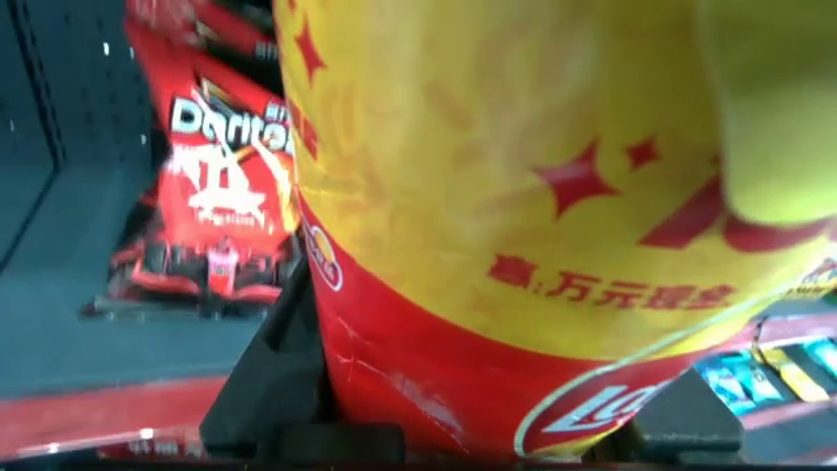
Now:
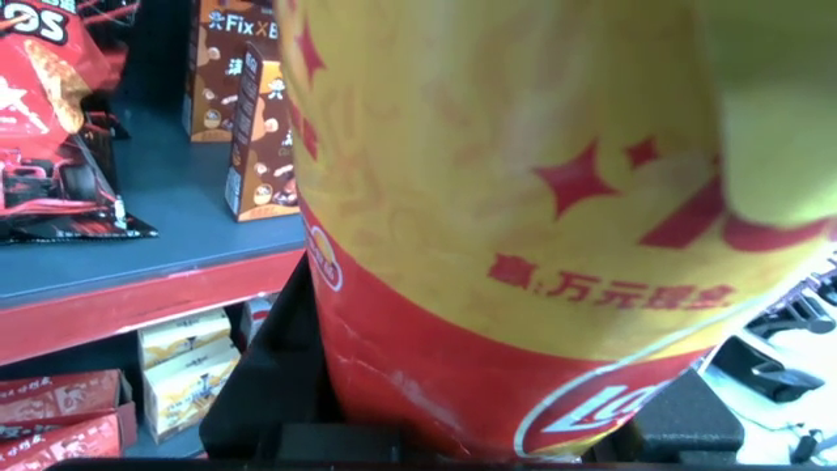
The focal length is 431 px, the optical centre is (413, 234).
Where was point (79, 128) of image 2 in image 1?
[296, 227]
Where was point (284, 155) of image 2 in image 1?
hidden
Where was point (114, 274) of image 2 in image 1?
hidden
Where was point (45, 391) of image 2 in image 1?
hidden
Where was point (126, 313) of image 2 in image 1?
hidden
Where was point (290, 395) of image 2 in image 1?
on the gripper
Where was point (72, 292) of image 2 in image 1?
hidden
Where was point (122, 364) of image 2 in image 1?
hidden
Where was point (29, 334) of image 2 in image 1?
hidden
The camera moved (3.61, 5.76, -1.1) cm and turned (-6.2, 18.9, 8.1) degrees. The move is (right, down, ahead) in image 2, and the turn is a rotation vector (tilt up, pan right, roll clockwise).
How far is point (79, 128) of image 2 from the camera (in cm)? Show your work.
Match in image 1: (296, 227)
Lens distortion: small
Without the rotation = (296, 227) rotated by (6.2, -18.9, -8.1) degrees = (117, 206)
Disparity in y = 206 - 128 = 78 px
Pixels from centre = 206 - 234 = -28 px
Depth = (focal length × move down - pixels from centre × move ahead) / disparity = (431 × 5.76 - (-28) × (-1.1)) / 78 = (2482.56 - 30.8) / 78 = 2451.76 / 78 = 31.4 cm
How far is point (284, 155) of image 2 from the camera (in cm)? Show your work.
Match in image 1: hidden, so can't triangulate
Depth ≈ 40.4 cm
